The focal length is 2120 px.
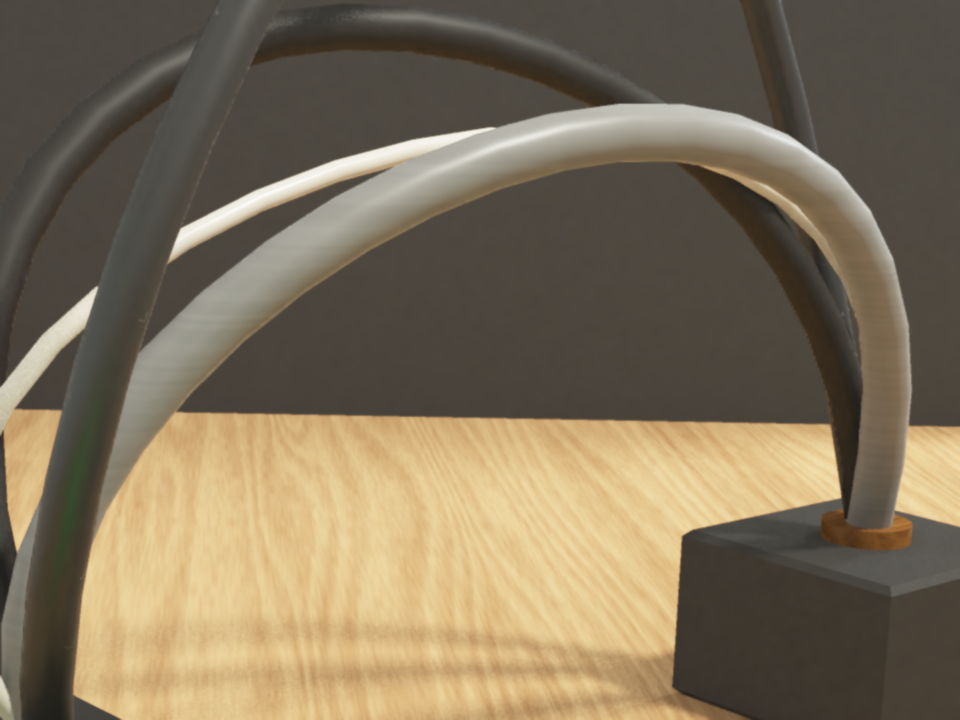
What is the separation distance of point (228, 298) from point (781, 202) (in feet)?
0.606

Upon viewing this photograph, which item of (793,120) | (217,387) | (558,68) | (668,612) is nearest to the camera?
(558,68)

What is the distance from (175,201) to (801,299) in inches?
9.30

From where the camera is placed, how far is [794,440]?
945mm

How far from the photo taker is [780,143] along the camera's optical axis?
0.479 metres

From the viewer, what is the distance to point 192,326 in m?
0.407

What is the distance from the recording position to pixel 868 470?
0.569 meters

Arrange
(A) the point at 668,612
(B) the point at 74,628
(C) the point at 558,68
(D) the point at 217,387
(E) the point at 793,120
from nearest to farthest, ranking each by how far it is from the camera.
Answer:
(B) the point at 74,628 → (C) the point at 558,68 → (E) the point at 793,120 → (A) the point at 668,612 → (D) the point at 217,387

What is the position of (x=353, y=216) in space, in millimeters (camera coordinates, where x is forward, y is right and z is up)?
(417, -25, 28)

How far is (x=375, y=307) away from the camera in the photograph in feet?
3.109

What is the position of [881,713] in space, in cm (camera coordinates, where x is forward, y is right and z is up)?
(54.4, 10.3, -9.1)

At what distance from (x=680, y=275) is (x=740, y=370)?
0.053 m

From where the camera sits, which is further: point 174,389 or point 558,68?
point 558,68

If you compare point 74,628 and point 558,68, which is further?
point 558,68

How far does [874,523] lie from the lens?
1.894ft

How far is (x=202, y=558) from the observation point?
0.713 meters

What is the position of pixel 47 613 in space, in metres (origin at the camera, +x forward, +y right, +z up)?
(0.377, -0.077, -0.045)

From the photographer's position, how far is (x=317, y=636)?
0.635 metres

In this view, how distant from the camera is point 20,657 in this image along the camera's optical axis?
15.84 inches

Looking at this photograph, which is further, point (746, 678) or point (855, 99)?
point (855, 99)

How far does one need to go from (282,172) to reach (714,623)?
0.410 metres

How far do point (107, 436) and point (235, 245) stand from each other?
1.885ft
